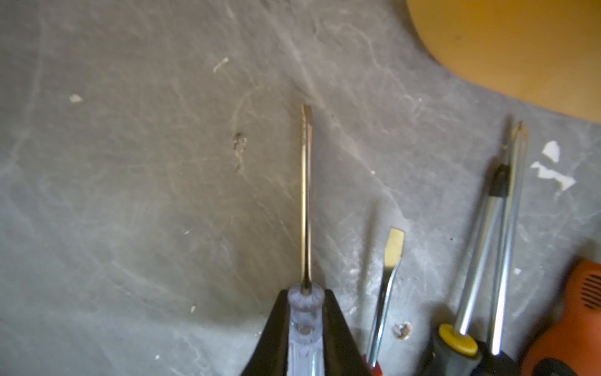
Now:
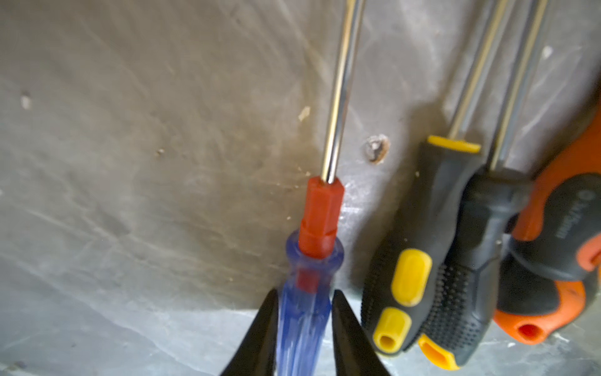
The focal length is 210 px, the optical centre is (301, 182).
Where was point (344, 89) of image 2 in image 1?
[379, 296]
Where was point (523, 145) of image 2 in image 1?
[516, 325]
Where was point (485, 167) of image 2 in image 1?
[484, 354]
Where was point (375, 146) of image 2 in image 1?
[401, 326]
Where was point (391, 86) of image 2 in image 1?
[411, 293]
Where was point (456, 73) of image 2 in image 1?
[455, 285]
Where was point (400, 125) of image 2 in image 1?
[419, 315]
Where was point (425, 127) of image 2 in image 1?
[437, 316]
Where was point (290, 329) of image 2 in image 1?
out of view
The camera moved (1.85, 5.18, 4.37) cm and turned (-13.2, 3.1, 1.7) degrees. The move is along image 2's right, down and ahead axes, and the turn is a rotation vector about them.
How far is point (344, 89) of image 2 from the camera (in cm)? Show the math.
In image 1: (379, 296)
Lens distortion: small, but non-square pixels can throw off triangulation
Depth by eye ≈ 6.5 cm
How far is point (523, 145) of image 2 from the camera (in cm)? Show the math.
In image 1: (516, 325)
Lens distortion: small, but non-square pixels can throw off triangulation
Depth by eye ≈ 8.2 cm
